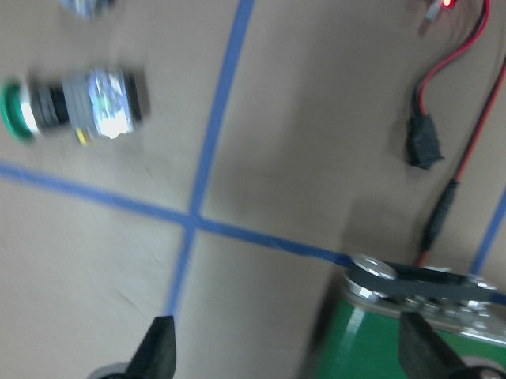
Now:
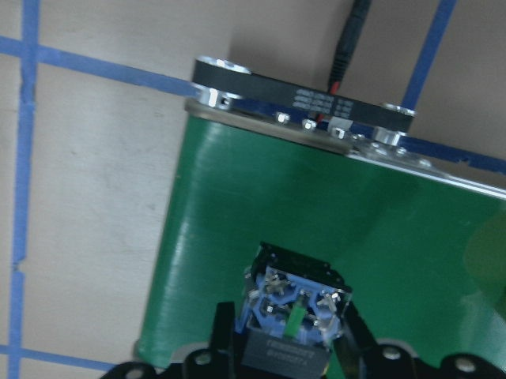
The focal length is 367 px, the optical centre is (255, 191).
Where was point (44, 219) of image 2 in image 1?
hidden
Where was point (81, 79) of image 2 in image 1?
[229, 242]
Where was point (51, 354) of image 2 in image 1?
out of view
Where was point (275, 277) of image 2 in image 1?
out of view
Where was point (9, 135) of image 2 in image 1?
[162, 282]
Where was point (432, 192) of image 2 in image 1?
out of view
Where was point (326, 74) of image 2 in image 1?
[416, 244]
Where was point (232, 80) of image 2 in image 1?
[384, 283]
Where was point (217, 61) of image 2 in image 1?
[375, 270]
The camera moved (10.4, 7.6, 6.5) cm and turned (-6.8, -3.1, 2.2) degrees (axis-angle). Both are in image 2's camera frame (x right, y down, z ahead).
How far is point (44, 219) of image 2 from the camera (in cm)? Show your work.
Match in image 1: hidden, so can't triangulate
Depth ≈ 26.0 cm
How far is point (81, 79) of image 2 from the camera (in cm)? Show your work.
Match in image 1: (229, 242)
Lens distortion: small
Without the rotation = (229, 242) rotated by (6.8, 3.1, -2.2) degrees = (250, 199)
Parallax in x = 250 - 81 = 169 px
Pixels from centre = 250 - 255 = -5 px
Depth = (focal length · move right - pixels from centre · move ahead) / parallax = (367 · 10.4 - (-5) · 6.5) / 169 = (3816.8 - (-32.5)) / 169 = 3849.3 / 169 = 22.8 cm
